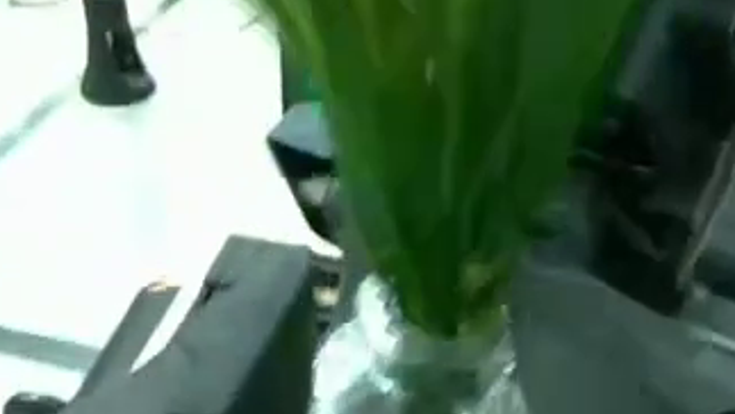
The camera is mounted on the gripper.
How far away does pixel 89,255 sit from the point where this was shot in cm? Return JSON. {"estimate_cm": 188.6}
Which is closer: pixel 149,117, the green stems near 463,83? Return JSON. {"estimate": "green stems near 463,83"}
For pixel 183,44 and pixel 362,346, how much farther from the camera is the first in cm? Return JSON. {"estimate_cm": 272.2}
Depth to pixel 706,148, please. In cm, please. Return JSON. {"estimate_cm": 16.4}
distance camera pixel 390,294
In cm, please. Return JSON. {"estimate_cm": 12.9}
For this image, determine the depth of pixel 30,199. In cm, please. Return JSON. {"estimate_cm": 205.7}
